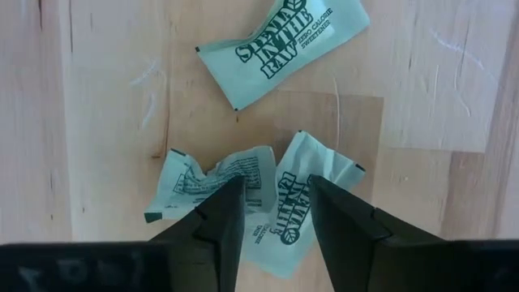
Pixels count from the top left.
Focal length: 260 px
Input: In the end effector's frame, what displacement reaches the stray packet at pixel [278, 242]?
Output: Left: 0.002 m, then down: 0.019 m, then back: 0.010 m.
